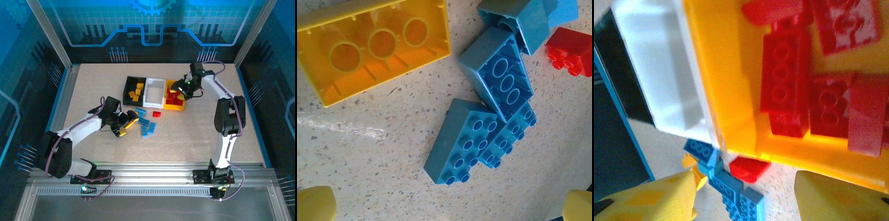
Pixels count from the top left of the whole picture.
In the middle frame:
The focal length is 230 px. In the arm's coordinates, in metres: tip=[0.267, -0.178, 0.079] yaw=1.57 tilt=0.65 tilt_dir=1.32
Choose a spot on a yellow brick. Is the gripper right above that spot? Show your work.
Yellow brick: pixel (368, 42)
Going straight down, the gripper lands at: (381, 119)
Error right in the image ~ -0.005 m
Error up in the image ~ 0.053 m
Image right, in the arm's axes = (cos(yaw), sin(yaw)) = (cos(1.57), sin(1.57)) = (0.001, 1.000)
Image up, in the arm's axes = (-sin(yaw), cos(yaw)) = (-1.000, 0.001)
Move = error right * image right + error up * image up = -0.005 * (0.001, 1.000) + 0.053 * (-1.000, 0.001) = (-0.053, -0.005) m
Goal = tip + move = (0.267, -0.178) + (-0.053, -0.005) = (0.214, -0.183) m
Distance to move = sqrt((-0.053)**2 + (-0.005)**2) = 0.053 m
Lined up (within 0.02 m)? 0.053 >= 0.02, so no
